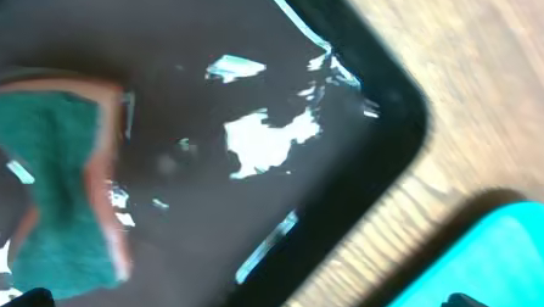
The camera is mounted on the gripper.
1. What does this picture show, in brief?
It shows a close, slightly blurry view of a dark tray with a green and orange-brown item in it, on a wood-grain surface beside something turquoise.
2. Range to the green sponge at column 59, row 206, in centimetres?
That's 15.9 centimeters.
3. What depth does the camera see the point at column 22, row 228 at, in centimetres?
Looks like 17.2 centimeters.
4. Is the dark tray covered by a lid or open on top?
The dark tray is open on top.
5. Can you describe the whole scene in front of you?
I see a dark tray with a raised, rounded rim resting on a wood-grain surface. A green and orange-brown item that looks like a sponge or cloth is on the left, and there are shiny white patches across the tray. Part of a smooth turquoise object shows at the lower right.
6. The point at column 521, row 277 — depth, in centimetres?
Looks like 29.7 centimeters.
